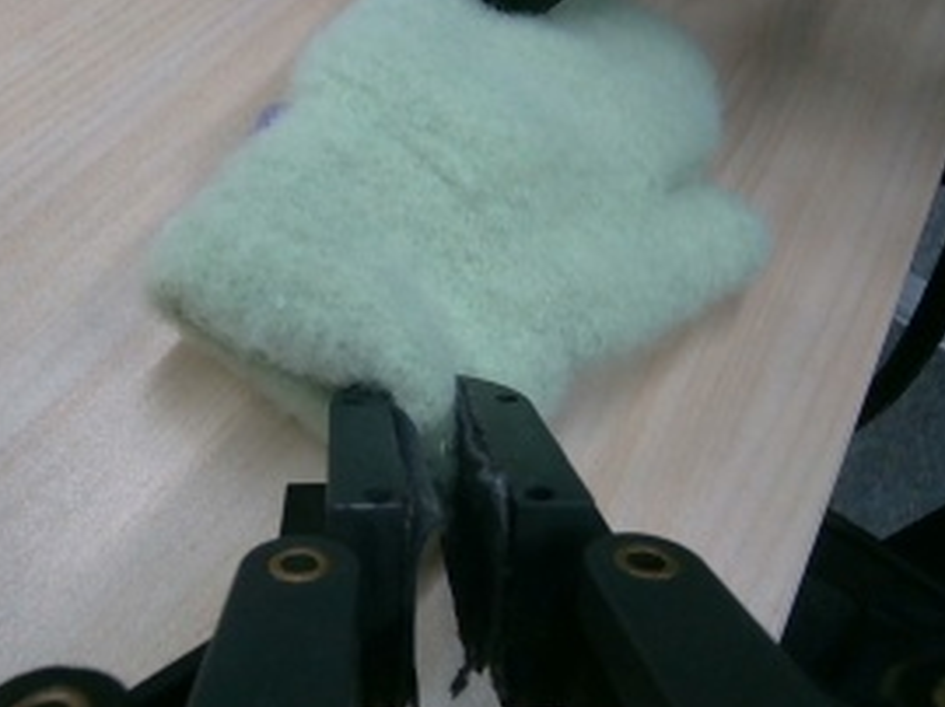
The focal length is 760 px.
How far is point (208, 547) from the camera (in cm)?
10.5
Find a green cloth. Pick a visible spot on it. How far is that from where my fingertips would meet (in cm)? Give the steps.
Where the fingertips would meet: at (428, 439), depth ≈ 11.4 cm
Green cloth: at (470, 222), depth ≈ 10.4 cm
Ahead = object depth - fingertip depth = 10.4 - 11.4 = -1.0 cm
Right of the fingertips ≈ 0.5 cm
Down from the fingertips ≈ -3.0 cm
Straight-line distance = sqrt(ahead^2 + right^2 + down^2) = sqrt((-1.0)^2 + 0.5^2 + (-3.0)^2) = 3.2 cm
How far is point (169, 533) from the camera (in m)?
0.105
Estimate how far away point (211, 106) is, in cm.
13.9
